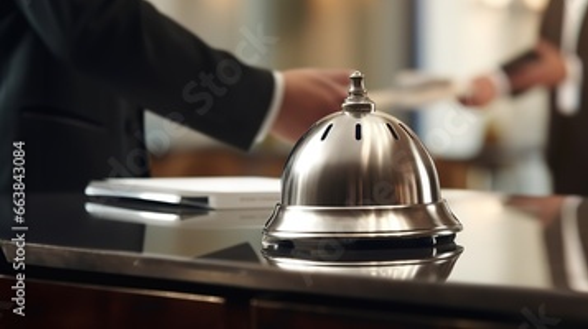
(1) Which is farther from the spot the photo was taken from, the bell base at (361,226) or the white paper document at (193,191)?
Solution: The white paper document.
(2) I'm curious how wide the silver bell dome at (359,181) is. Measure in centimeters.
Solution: My estimate is 7.1 centimeters.
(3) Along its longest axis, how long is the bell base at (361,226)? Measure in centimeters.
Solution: close to 8.9 centimeters
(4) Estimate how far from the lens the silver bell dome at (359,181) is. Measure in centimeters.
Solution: Its depth is about 81.6 centimeters.
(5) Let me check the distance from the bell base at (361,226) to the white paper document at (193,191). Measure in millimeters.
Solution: I'd say 222 millimeters.
